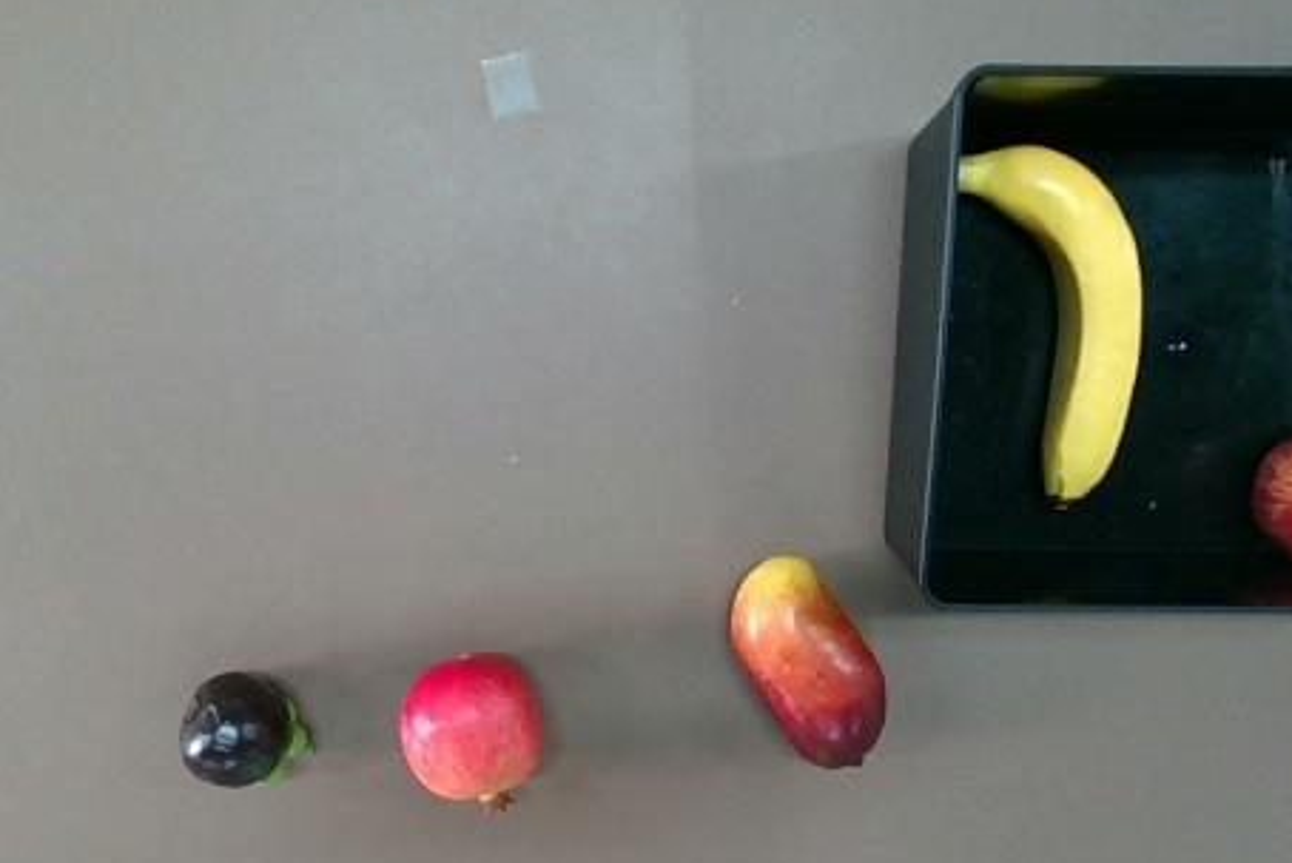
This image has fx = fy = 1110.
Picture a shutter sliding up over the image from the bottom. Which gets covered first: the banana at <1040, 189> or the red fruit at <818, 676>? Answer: the red fruit
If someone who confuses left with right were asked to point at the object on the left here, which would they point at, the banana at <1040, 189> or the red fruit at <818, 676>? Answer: the banana
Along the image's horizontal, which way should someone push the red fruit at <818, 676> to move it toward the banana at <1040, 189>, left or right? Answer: right
